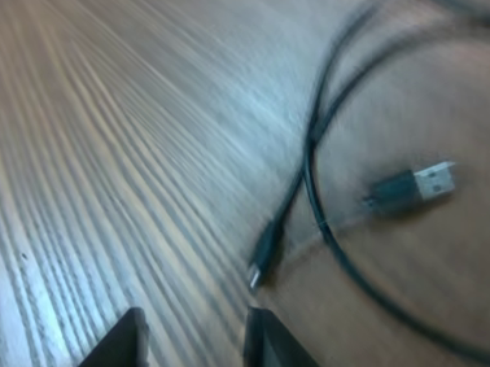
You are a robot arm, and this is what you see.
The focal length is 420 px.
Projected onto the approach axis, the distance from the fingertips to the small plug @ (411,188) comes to 7.6 centimeters.
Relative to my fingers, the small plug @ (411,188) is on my right.
